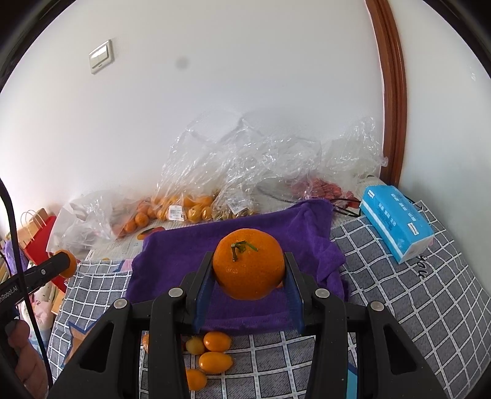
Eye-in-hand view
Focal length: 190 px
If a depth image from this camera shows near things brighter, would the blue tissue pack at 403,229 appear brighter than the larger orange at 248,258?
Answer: No.
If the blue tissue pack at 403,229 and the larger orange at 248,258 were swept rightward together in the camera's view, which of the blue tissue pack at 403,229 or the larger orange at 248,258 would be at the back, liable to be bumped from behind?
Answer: The larger orange.
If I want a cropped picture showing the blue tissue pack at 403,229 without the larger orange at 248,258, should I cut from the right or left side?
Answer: Left.
